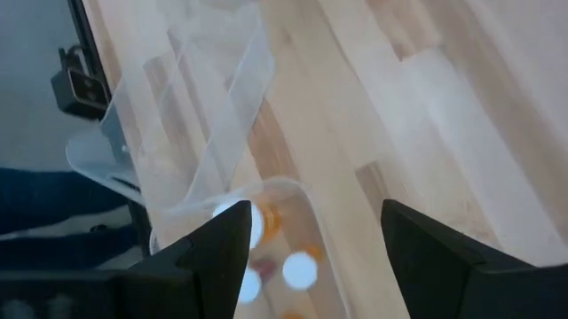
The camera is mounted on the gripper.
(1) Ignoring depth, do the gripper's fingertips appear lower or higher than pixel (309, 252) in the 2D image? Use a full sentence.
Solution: In the 2D image, the gripper's fingertips appear higher than pixel (309, 252).
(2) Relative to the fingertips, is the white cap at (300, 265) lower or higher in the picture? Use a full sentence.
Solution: In the picture, the white cap at (300, 265) appears lower than the fingertips.
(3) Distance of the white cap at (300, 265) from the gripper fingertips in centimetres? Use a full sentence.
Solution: The white cap at (300, 265) is located 13.0 cm from the end effector's fingertips.
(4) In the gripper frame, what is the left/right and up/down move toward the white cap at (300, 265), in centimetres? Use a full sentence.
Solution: In the gripper's frame, pointing the fingers straight at the white cap at (300, 265) calls for a shift of 0.2 cm to the left and 9.9 cm down.
